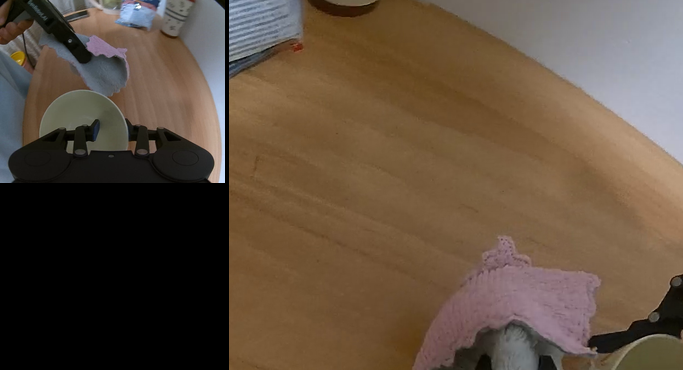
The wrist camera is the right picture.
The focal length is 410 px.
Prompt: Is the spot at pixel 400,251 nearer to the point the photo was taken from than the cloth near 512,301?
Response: No

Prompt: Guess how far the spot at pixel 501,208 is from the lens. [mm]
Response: 283 millimetres

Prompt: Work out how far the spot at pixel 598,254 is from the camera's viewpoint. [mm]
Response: 302 millimetres

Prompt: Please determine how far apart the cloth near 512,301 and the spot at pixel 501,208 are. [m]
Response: 0.163 metres

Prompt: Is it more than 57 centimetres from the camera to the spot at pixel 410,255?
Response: No

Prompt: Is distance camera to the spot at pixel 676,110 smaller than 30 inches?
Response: Yes

